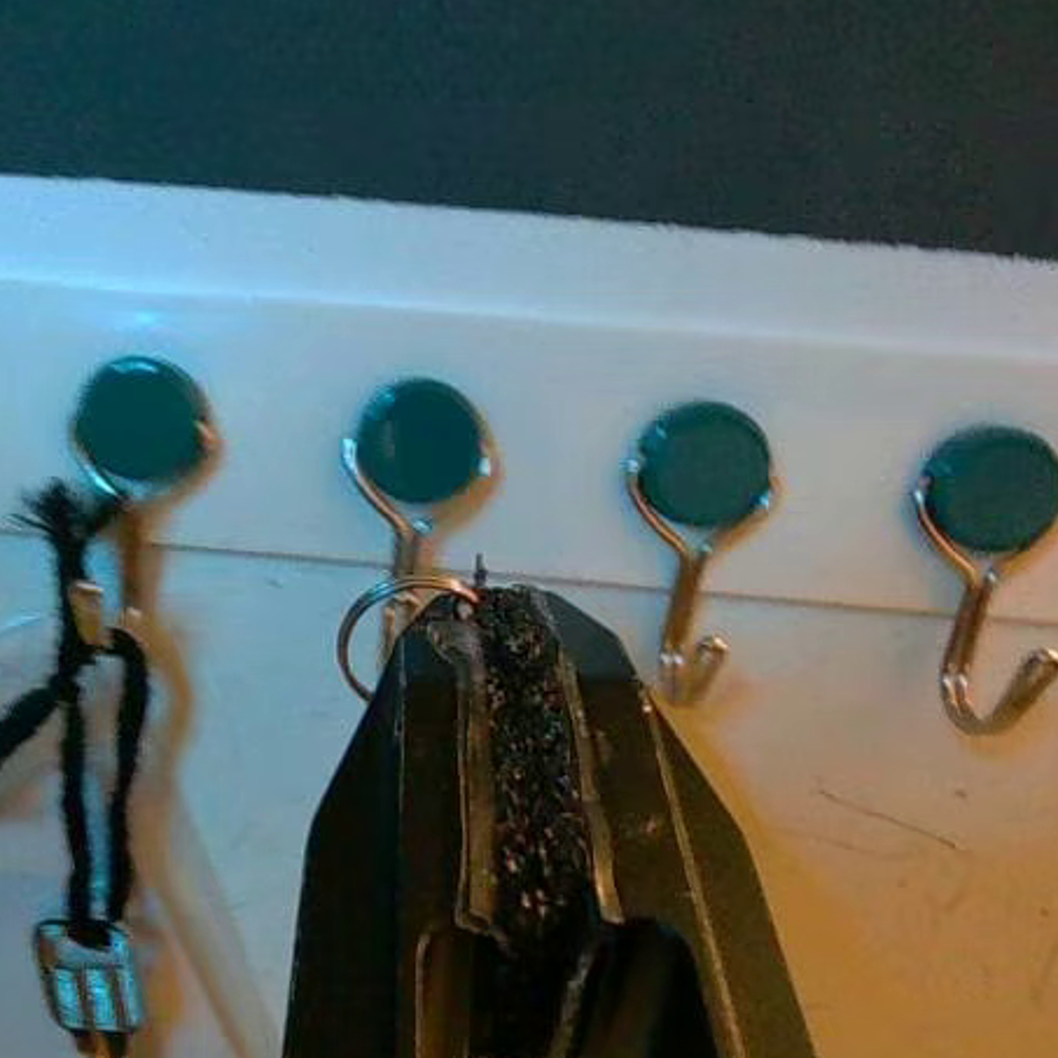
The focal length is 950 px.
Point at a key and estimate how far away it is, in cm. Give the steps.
Position in the image: (92, 986)
Edges: (47, 1004), (138, 986)
Span in pixels = √((138 − 47)² + (1004 − 986)²) = 93 px
Real span ≈ 1.4 cm
Depth = focal length × real span ÷ span in pixels = 950 × 1.4 ÷ 93 = 14.3 cm
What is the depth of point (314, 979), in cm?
6.5
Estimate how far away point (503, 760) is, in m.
0.08
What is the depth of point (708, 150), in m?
0.14
